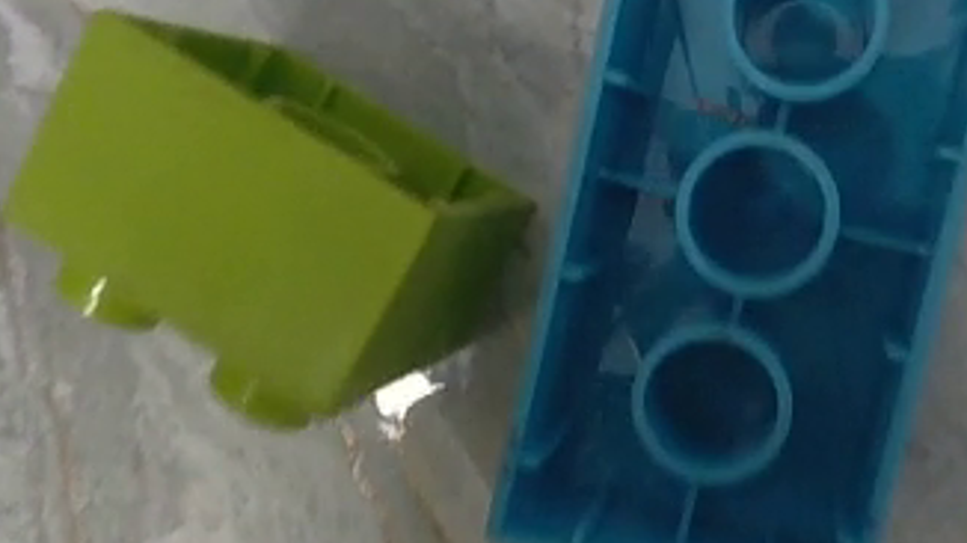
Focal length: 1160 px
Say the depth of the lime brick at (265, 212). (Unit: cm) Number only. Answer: 8.8
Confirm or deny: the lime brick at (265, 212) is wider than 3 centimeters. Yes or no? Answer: yes
